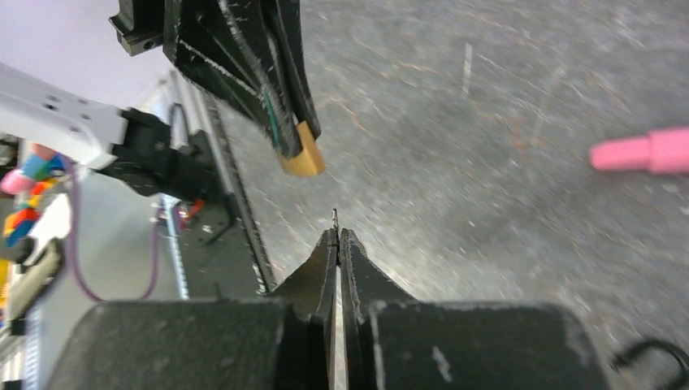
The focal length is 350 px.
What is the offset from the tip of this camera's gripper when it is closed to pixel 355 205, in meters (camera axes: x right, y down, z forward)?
(0.015, -0.006, 0.245)

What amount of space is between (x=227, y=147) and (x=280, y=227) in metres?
0.181

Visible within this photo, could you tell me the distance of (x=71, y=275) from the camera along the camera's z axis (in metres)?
0.628

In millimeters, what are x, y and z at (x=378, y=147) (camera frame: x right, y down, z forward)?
(41, -56, 405)

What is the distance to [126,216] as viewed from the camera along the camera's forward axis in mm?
604

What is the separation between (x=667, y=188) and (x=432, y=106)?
0.214m

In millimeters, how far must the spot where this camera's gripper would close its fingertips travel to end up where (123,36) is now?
139

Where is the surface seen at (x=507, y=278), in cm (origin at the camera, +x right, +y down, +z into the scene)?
(14.1, 7.0, 30.0)

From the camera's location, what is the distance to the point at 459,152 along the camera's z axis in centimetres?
35.7

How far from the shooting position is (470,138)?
0.356 m

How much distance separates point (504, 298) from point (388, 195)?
150 millimetres

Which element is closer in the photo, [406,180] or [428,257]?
[428,257]

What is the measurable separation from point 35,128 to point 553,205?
0.493 m

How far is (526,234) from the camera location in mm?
303

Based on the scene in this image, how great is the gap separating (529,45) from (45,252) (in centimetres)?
87.5

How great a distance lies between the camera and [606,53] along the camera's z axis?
319 mm

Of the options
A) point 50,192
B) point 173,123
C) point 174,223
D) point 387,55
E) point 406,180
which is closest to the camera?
point 406,180

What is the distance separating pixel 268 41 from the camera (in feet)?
0.523

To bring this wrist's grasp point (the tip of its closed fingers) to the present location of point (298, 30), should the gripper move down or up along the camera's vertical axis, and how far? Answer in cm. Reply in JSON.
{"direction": "up", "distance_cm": 9.8}

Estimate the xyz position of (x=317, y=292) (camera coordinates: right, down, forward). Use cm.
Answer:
(-0.6, 2.2, 8.1)

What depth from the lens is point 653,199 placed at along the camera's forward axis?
0.269m

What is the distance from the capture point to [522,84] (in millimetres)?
348

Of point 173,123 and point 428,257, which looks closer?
point 428,257

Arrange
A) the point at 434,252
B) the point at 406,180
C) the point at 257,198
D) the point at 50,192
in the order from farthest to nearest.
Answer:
the point at 50,192
the point at 257,198
the point at 406,180
the point at 434,252

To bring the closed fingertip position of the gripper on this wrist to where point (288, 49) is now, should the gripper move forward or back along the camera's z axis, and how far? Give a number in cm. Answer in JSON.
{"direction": "forward", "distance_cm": 2.0}

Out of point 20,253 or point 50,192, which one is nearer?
point 20,253

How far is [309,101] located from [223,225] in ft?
1.069
